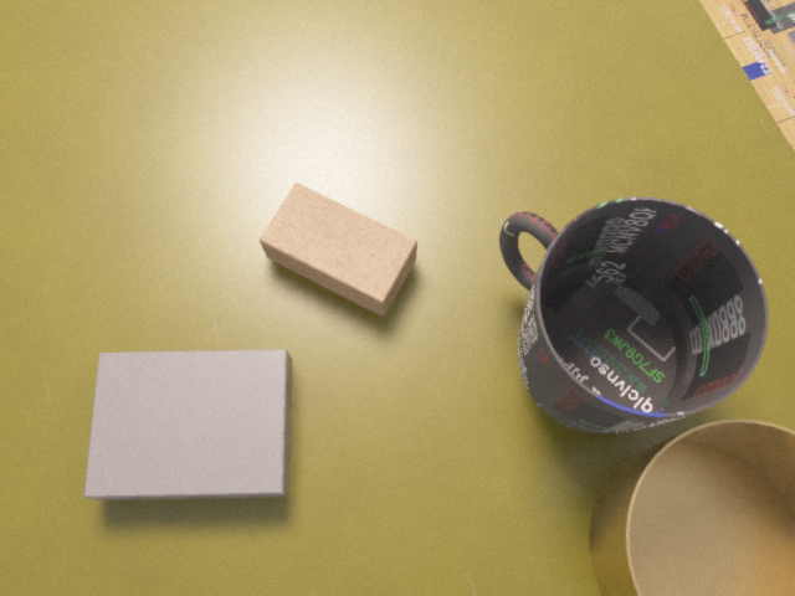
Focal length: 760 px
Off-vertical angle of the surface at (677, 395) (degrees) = 6
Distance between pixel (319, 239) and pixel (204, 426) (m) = 0.116
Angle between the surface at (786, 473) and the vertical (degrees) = 1
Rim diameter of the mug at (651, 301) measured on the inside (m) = 0.097
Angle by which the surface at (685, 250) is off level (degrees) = 87
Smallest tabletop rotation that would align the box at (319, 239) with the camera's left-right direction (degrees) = 28
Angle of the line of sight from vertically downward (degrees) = 18
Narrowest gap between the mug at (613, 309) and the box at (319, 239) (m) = 0.046
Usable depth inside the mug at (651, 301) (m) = 0.092
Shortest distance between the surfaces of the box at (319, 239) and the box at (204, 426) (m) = 0.045
